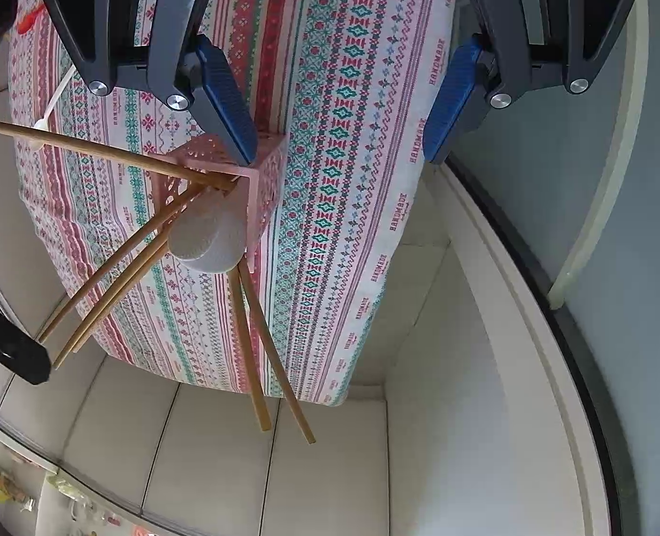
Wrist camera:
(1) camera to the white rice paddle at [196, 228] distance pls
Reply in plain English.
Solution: The camera's distance to the white rice paddle at [196, 228] comes out to 6.2 inches.
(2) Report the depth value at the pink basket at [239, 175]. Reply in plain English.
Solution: The range from the camera to the pink basket at [239, 175] is 6.2 inches.
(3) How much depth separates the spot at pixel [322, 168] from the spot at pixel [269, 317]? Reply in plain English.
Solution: Relative to the camera, the spot at pixel [269, 317] is deeper than the spot at pixel [322, 168] by 5.6 inches.
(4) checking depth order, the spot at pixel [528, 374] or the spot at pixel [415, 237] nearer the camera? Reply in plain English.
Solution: Between the spot at pixel [528, 374] and the spot at pixel [415, 237], the one more in the foreground is the spot at pixel [528, 374].
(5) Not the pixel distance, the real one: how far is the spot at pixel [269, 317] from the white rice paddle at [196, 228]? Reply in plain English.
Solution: The direct distance between the spot at pixel [269, 317] and the white rice paddle at [196, 228] works out to 10.0 inches.
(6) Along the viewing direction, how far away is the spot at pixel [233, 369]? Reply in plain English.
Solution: From where the picture was taken, the spot at pixel [233, 369] is about 19.9 inches away.
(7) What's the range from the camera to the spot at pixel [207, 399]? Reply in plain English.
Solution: From the lens, the spot at pixel [207, 399] is about 38.1 inches away.
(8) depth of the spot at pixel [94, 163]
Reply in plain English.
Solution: The camera's distance to the spot at pixel [94, 163] comes out to 10.2 inches.
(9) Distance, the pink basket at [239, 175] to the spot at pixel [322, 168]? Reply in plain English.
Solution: The vector from the pink basket at [239, 175] to the spot at pixel [322, 168] has a length of 4.4 inches.
